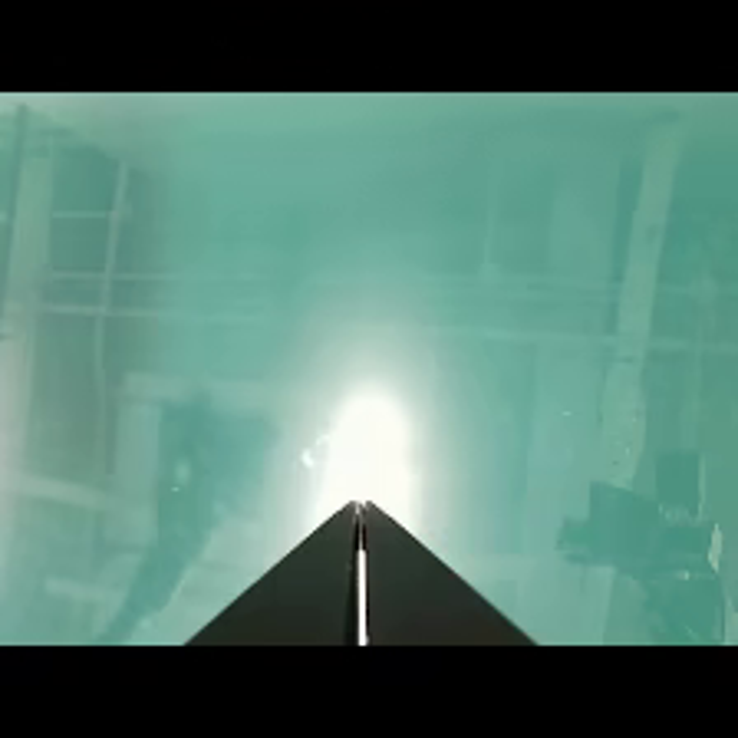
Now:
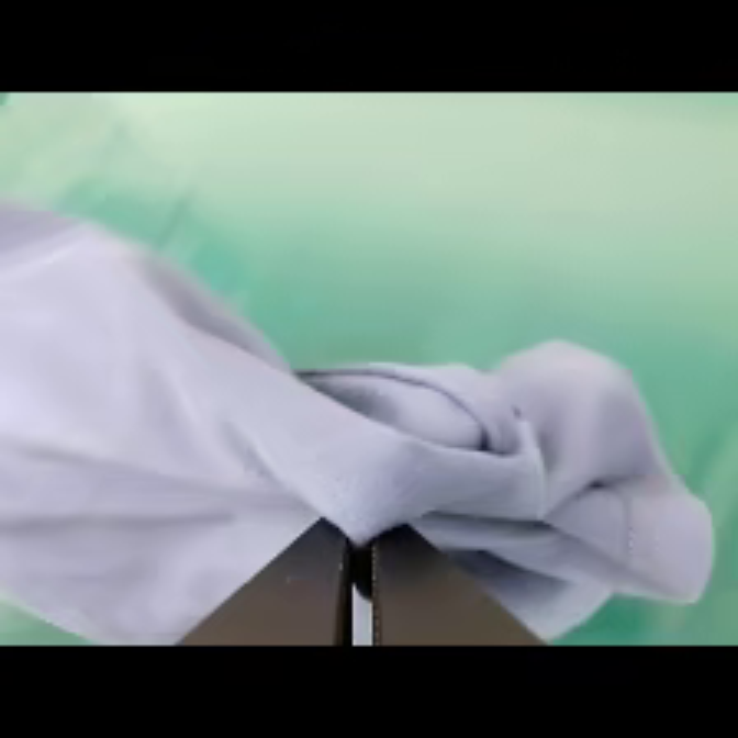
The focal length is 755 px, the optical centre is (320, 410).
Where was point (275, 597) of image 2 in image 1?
on the gripper
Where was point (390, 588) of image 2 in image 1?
on the gripper
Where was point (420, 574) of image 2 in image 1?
on the gripper
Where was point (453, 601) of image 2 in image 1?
on the gripper
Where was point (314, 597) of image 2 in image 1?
on the gripper
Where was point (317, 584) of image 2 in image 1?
on the gripper
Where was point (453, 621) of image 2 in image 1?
on the gripper
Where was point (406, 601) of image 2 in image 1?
on the gripper
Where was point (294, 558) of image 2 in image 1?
on the gripper
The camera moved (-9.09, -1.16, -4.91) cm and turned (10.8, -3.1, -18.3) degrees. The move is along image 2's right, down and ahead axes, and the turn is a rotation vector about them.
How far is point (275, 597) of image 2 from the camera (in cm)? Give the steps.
Match in image 1: it moves with the camera, so can't triangulate
Depth ≈ 11.8 cm
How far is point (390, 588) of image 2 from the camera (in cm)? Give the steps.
Match in image 1: it moves with the camera, so can't triangulate
Depth ≈ 12.3 cm
